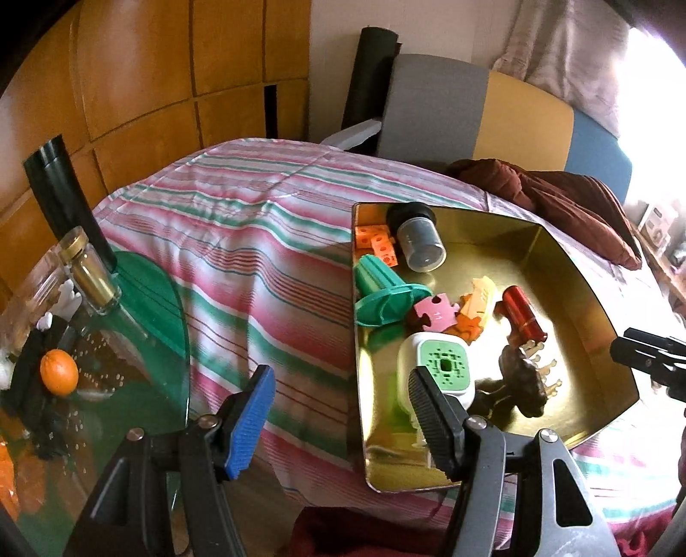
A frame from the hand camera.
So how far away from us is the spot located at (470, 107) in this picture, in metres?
0.699m
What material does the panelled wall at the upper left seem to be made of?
wood
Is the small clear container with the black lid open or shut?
shut
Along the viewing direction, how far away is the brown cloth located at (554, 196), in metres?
0.399m
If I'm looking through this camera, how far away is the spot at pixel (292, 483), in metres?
0.153m
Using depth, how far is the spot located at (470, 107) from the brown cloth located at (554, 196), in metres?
0.578m
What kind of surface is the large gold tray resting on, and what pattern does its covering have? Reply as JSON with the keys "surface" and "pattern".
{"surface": "bed", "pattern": "striped"}
